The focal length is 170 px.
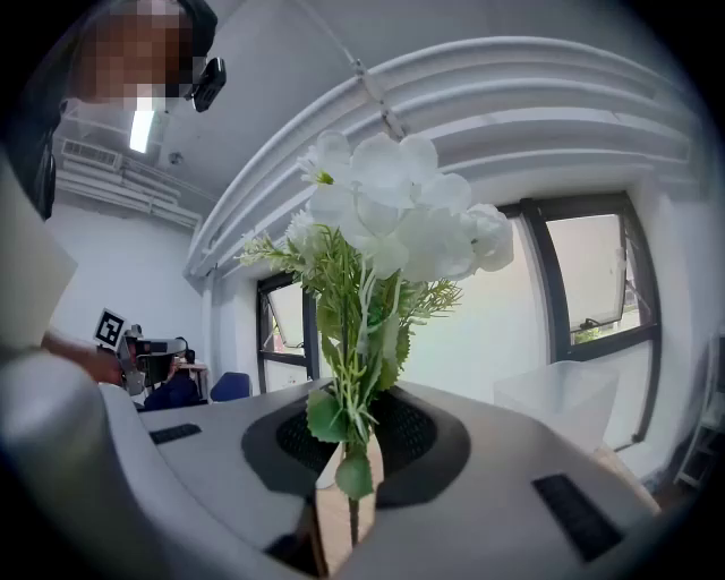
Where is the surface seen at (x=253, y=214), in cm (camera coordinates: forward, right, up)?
(100.9, -75.8, 51.8)

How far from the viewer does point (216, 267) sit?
189.7cm

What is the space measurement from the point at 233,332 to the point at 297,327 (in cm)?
73.3

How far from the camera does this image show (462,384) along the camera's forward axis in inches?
31.97

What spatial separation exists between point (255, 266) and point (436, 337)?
164.0cm

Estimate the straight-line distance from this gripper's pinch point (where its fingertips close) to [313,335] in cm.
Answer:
134.7

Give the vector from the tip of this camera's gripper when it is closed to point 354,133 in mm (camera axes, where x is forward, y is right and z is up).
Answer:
(484, -32, 734)

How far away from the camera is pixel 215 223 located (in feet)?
3.311

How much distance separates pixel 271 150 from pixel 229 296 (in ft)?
6.004

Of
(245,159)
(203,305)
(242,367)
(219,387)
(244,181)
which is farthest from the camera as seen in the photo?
(203,305)

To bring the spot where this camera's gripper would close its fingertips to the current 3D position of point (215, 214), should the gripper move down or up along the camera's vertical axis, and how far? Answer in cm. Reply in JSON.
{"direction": "up", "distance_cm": 57.7}

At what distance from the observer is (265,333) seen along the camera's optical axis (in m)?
1.797

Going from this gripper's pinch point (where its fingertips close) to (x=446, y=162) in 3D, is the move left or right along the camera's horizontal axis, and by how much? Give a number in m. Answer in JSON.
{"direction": "right", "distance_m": 0.430}

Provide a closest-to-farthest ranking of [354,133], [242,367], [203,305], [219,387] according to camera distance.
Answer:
1. [354,133]
2. [219,387]
3. [242,367]
4. [203,305]

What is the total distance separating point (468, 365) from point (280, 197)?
1.462 meters

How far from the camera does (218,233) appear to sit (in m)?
1.296

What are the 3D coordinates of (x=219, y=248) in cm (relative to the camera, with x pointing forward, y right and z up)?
(133.6, -138.1, 39.3)

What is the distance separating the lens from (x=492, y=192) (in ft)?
2.176

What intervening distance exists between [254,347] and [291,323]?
1.801 feet

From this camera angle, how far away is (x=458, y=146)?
625 mm

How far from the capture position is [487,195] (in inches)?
27.33

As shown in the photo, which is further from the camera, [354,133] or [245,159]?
[245,159]

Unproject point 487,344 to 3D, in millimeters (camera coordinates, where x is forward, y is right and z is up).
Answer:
(782, 674, -301)

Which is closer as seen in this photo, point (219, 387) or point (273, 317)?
point (219, 387)

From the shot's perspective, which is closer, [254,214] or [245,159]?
[254,214]

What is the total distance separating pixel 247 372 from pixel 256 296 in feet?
2.854

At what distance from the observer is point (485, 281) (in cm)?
83.6
